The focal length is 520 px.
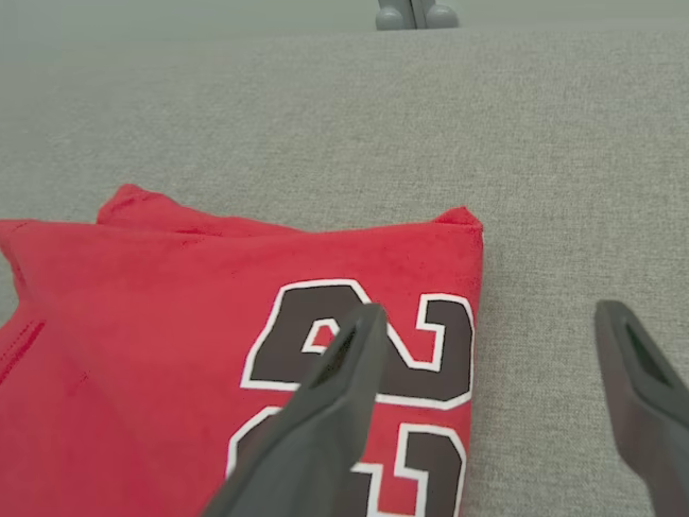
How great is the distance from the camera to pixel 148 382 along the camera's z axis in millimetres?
200

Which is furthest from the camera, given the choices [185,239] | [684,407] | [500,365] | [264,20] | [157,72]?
[264,20]

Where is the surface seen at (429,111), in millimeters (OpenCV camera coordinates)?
(50, -86, 307)

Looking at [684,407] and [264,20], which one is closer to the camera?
[684,407]

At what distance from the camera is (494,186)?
252 mm

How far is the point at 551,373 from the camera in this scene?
0.19m

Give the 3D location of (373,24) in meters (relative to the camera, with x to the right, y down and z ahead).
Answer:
(0.040, -0.312, 0.718)

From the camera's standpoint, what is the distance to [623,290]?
19.6 cm

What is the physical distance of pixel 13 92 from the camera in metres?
0.49

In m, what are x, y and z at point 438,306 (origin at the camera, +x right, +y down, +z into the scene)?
(0.033, 0.017, 0.184)

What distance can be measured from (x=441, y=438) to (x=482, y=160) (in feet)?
0.51

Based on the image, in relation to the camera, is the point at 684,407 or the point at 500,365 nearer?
the point at 684,407

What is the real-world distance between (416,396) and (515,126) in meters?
0.17

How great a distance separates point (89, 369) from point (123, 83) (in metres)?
0.29

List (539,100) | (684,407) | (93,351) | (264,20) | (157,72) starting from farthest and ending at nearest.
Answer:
1. (264,20)
2. (157,72)
3. (539,100)
4. (93,351)
5. (684,407)

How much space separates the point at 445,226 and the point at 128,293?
128 millimetres

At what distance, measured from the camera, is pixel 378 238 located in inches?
8.30

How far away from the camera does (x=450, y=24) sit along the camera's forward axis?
675mm

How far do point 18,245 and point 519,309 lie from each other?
0.21m

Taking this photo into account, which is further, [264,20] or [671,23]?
[264,20]

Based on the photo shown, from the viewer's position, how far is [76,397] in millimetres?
225

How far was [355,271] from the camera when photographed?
204mm

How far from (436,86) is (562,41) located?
9.2 cm
